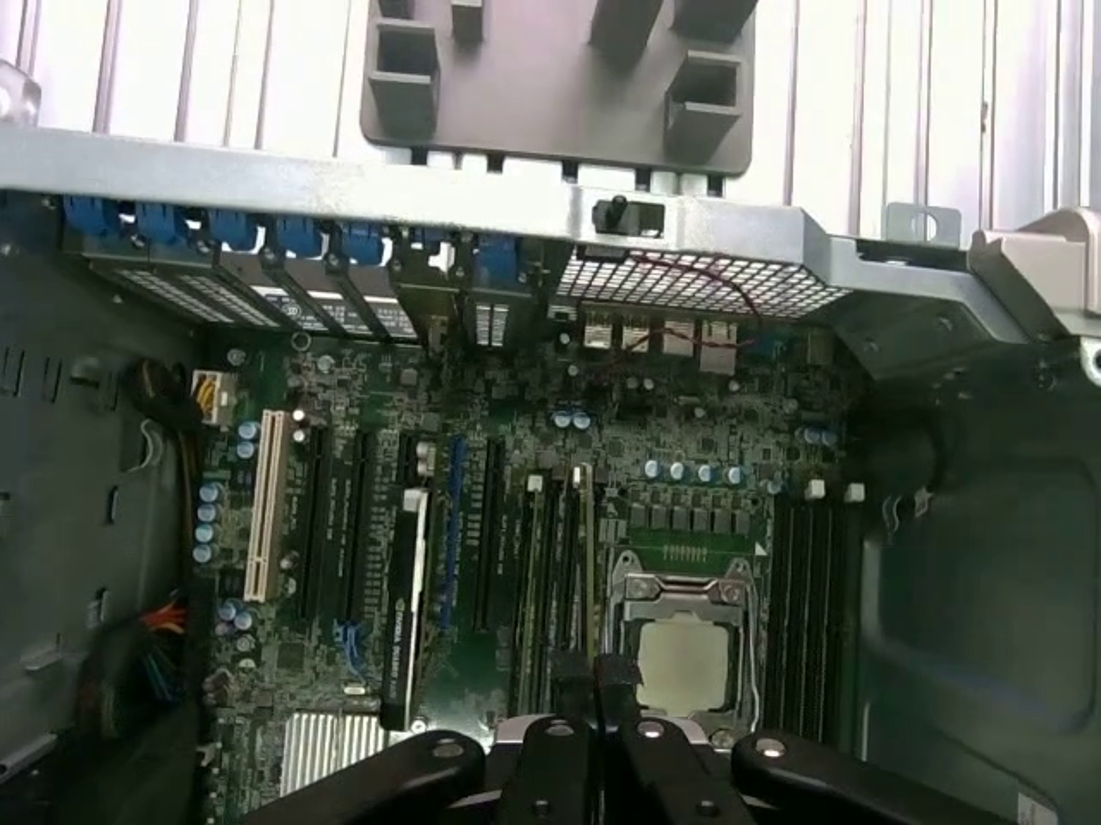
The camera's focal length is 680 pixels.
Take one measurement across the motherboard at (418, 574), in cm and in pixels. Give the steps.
True size: about 27.1 cm
Edges: (197, 579), (771, 568)
Apparent size = sqrt((771 - 197)^2 + (579 - 568)^2) = 574 px
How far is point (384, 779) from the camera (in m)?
0.093
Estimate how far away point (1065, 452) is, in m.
0.221
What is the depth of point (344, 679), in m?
0.315
